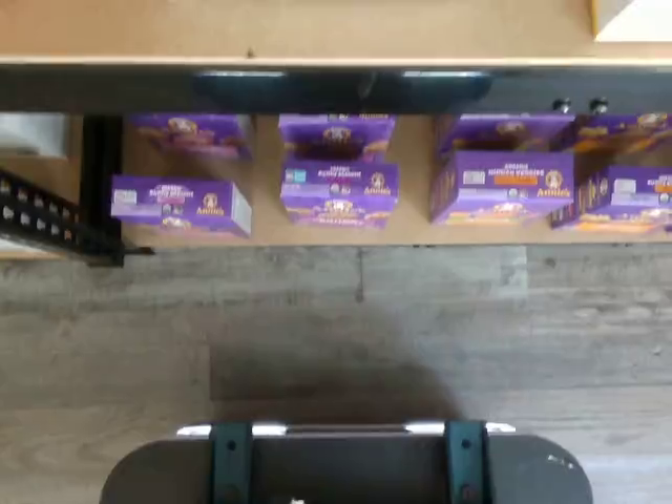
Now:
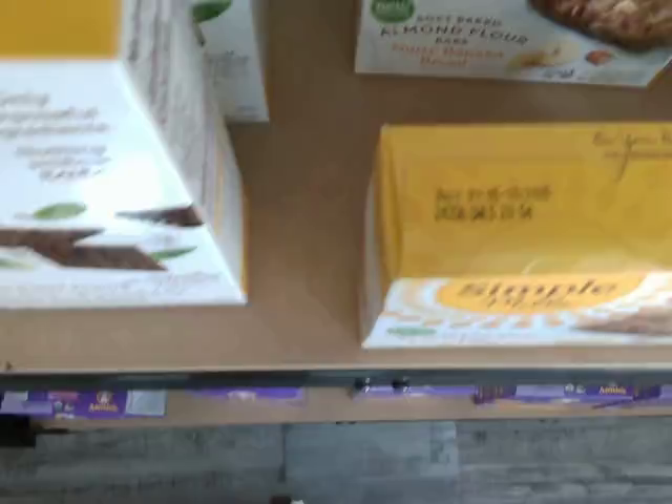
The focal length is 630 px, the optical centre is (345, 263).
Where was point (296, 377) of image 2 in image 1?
[514, 88]
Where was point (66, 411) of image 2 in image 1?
[174, 214]
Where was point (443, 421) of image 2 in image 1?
[516, 246]
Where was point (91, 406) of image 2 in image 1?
[199, 210]
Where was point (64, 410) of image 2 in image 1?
[172, 213]
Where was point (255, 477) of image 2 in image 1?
[334, 296]
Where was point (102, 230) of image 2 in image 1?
out of view
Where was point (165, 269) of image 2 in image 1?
out of view
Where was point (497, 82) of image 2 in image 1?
out of view
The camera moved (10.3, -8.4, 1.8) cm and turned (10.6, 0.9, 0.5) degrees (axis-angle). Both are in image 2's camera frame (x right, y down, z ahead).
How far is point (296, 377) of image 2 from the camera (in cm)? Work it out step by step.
Same point in image 1: (514, 88)
Lens distortion: small
Corrected for the turn = (514, 88) rotated by (-10.6, -0.9, -0.5) degrees = (497, 208)
Disparity in x = 497 - 296 = 201 px
Pixels from centre = 497 - 345 = 152 px
Depth = (focal length * move right - pixels from centre * move ahead) / disparity = (630 * 10.3 - 152 * 1.8) / 201 = (6489 - 273.6) / 201 = 6215.4 / 201 = 30.9 cm
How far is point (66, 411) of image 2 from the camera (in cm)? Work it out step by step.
Same point in image 1: (174, 214)
Lens distortion: small
Corrected for the turn = (174, 214) rotated by (-10.6, -0.9, -0.5) degrees = (163, 333)
Disparity in x = 163 - 66 = 97 px
Pixels from centre = 163 - 345 = -182 px
Depth = (focal length * move right - pixels from centre * move ahead) / disparity = (630 * 10.3 - (-182) * 1.8) / 97 = (6489 - (-327.6)) / 97 = 6816.6 / 97 = 70.3 cm
